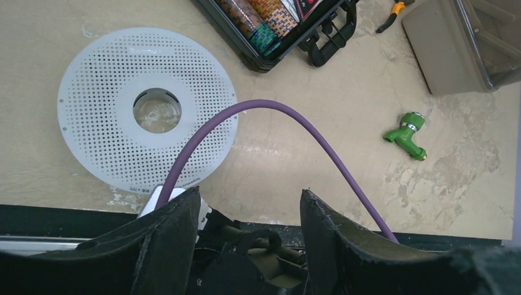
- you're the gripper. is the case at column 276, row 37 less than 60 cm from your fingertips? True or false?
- True.
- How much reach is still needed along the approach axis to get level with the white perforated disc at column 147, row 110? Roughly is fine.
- Around 21 cm forward.
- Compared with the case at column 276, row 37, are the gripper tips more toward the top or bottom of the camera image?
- The gripper tips are nearer the bottom of the camera image than the case at column 276, row 37.
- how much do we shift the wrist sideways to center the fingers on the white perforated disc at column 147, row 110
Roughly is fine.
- 16 cm to the left, approximately.
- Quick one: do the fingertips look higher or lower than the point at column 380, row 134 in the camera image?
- The fingertips are lower in the camera image.
